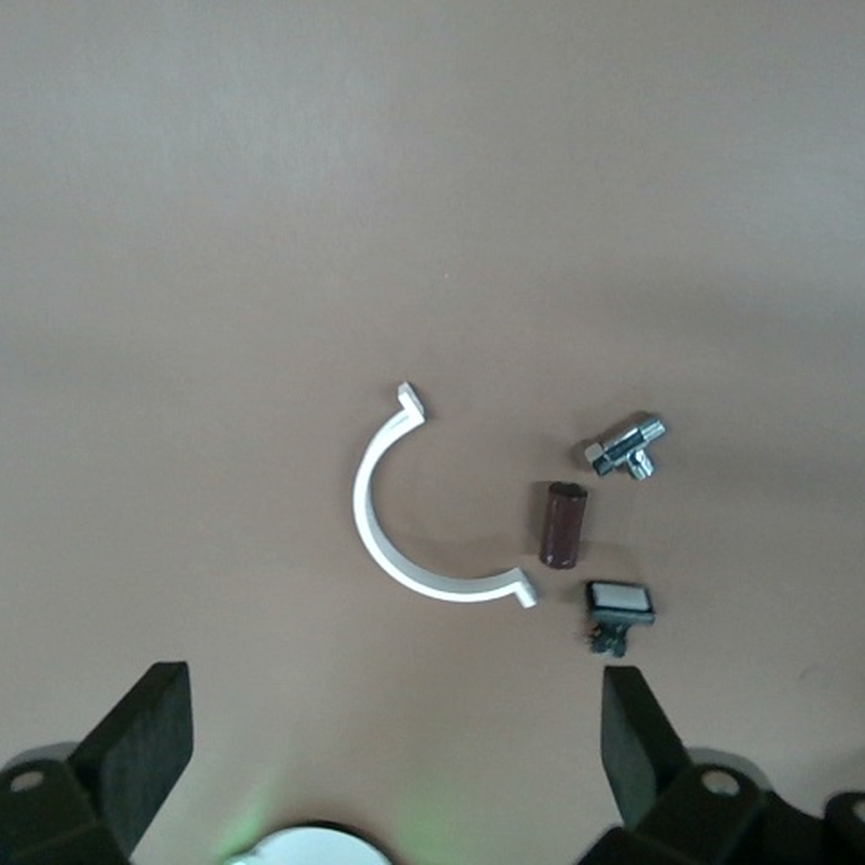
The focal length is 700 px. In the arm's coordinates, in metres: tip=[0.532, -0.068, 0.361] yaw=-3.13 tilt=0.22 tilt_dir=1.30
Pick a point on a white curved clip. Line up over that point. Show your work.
White curved clip: pixel (440, 586)
Going straight down, the gripper lands at: (455, 378)
Offset right in the image ≈ -0.014 m
Offset up in the image ≈ -0.168 m
Image right, in the arm's axes = (cos(yaw), sin(yaw)) = (cos(-3.13), sin(-3.13)) = (-1.000, -0.012)
Image up, in the arm's axes = (-sin(yaw), cos(yaw)) = (0.012, -1.000)
Move = offset right × image right + offset up × image up = -0.014 × (-1.000, -0.012) + (-0.168) × (0.012, -1.000) = (0.012, 0.168) m
Target = tip + move = (0.532, -0.068) + (0.012, 0.168) = (0.544, 0.100) m
Length of the move = √(0.012² + 0.168²) = 0.168 m
Lined up already (within 0.02 m)? 0.168 ≥ 0.02, so no
